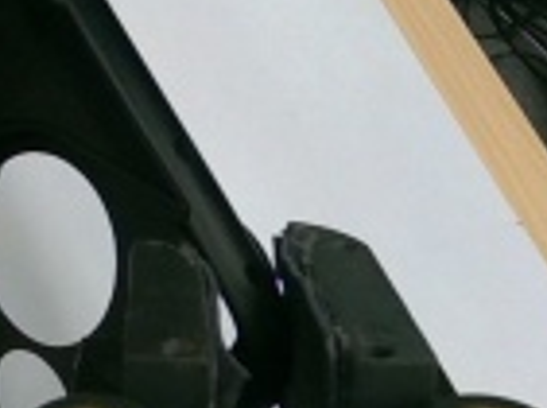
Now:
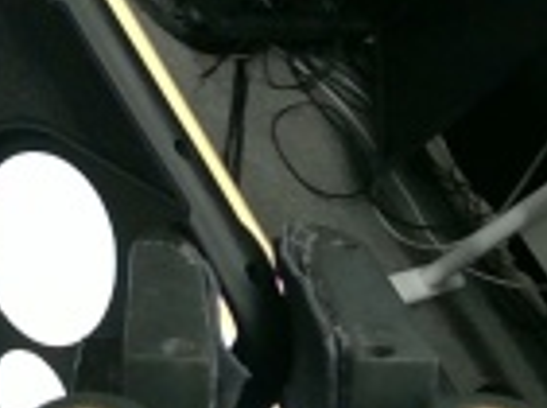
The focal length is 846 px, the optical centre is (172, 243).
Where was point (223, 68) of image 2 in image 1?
hidden
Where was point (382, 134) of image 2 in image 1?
out of view
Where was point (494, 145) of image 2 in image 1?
out of view
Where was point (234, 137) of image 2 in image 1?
hidden
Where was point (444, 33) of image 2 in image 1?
out of view
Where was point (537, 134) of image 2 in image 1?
out of view
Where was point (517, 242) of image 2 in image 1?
out of view
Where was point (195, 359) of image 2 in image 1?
on the gripper
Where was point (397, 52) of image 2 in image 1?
out of view
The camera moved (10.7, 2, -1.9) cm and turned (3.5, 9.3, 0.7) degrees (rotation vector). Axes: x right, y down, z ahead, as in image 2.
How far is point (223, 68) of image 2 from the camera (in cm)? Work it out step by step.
Same point in image 1: hidden, so can't triangulate
Estimated depth ≈ 185.1 cm
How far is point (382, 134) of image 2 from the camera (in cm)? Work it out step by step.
Same point in image 1: out of view, so can't triangulate
Estimated depth ≈ 185.9 cm
